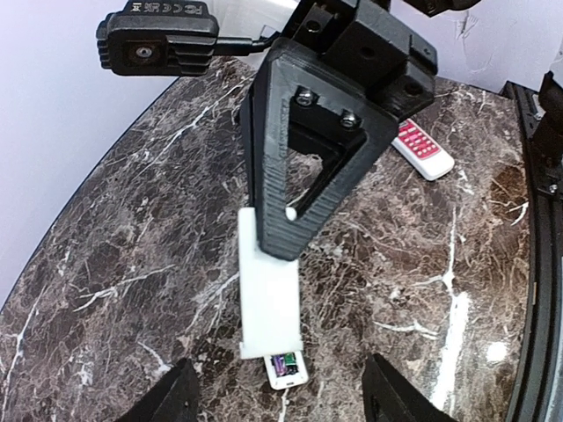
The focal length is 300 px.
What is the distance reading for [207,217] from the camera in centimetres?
39.2

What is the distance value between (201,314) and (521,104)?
0.663 meters

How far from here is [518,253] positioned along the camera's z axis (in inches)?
11.35

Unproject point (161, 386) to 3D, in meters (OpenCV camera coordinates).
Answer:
(-0.032, 0.049, 0.072)

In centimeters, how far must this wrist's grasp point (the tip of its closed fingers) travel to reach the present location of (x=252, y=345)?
2.5

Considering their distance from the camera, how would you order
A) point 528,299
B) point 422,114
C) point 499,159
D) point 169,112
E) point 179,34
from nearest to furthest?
point 179,34, point 528,299, point 499,159, point 422,114, point 169,112

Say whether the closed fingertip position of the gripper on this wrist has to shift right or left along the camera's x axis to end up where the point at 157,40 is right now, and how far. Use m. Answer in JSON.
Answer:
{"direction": "left", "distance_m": 0.052}

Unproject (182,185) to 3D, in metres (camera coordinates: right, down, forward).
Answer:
(-0.135, -0.039, 0.432)

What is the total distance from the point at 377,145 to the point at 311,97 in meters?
0.035

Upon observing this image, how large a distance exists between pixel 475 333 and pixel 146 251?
1.348 ft

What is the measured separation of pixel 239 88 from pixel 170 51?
47.0 centimetres

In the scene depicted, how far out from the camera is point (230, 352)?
292mm

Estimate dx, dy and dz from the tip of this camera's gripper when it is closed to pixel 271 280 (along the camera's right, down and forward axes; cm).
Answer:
(-0.4, -2.7, 2.4)

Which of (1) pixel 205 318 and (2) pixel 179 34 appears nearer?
(2) pixel 179 34

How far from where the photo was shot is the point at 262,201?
11.1 centimetres

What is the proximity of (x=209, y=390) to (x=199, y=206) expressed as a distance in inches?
9.36

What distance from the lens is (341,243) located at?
13.45 inches

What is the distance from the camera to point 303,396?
0.256m

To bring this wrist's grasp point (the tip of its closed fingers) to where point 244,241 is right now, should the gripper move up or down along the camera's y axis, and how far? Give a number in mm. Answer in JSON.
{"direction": "up", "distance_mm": 43}

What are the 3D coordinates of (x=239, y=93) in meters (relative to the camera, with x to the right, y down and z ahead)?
(-0.065, -0.225, 0.542)

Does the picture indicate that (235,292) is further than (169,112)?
No

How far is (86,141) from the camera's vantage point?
19.50 inches

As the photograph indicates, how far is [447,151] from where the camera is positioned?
39.1cm

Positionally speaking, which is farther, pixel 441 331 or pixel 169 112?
pixel 169 112

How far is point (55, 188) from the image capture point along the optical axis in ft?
1.500

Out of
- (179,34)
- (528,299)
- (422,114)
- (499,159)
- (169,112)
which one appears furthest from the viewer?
(169,112)

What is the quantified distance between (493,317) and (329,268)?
20.0 cm
